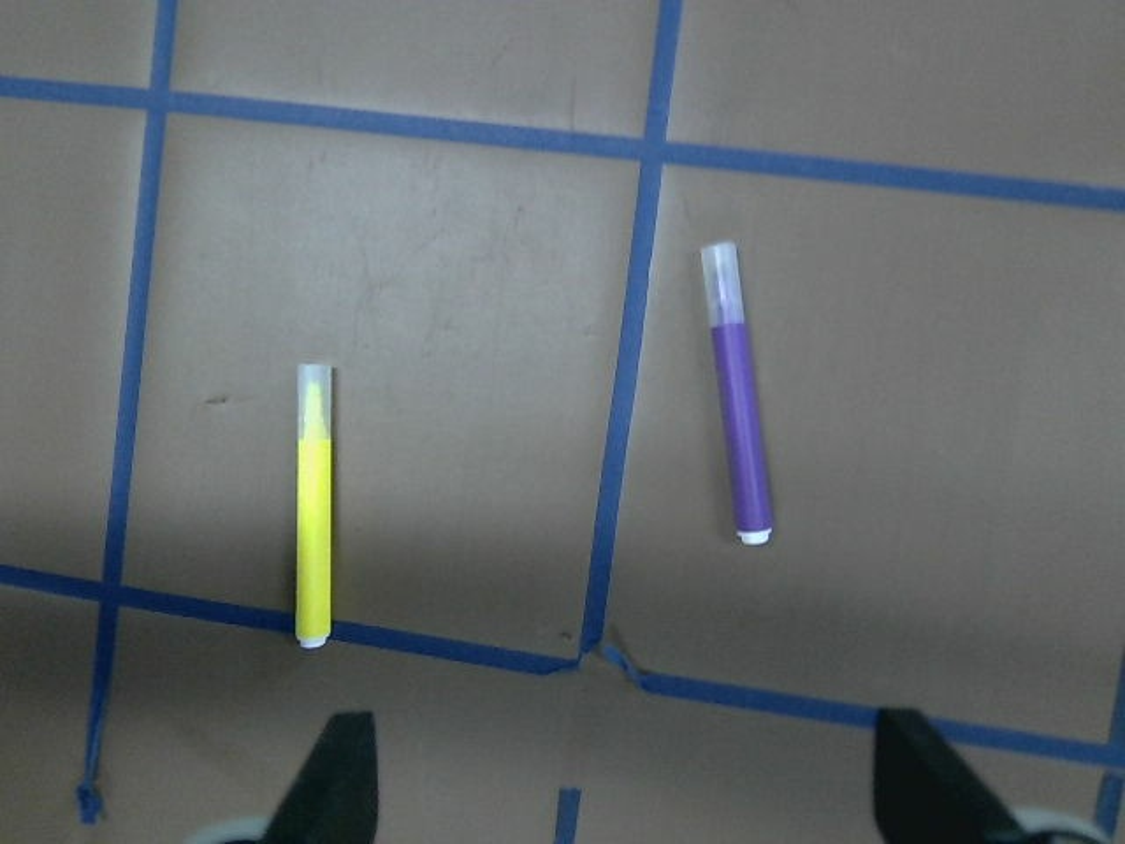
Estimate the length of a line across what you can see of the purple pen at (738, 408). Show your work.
Real size: about 13.5 cm
Edge pixels: (717, 244), (757, 545)
Size in the image = sqrt((757 - 717)^2 + (545 - 244)^2) = 304 px
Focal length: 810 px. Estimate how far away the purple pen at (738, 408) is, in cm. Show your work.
Depth = focal length * real size / size in the image = 810 * 13.5 / 304 = 36.0 cm
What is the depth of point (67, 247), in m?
0.397
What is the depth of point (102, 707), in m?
0.405
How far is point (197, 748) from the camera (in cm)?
40.1
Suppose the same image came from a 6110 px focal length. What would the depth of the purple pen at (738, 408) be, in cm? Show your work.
Depth = focal length * real size / size in the image = 6110 * 13.5 / 304 = 271.3 cm
